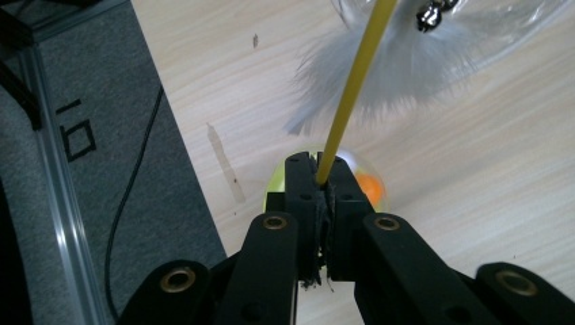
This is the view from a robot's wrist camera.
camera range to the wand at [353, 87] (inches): 3
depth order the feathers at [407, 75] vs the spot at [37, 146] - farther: spot at [37, 146]
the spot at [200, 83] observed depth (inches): 12
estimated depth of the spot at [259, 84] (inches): 12
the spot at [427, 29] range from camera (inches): 11
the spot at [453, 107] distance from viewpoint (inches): 11
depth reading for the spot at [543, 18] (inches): 11
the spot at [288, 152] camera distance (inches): 11
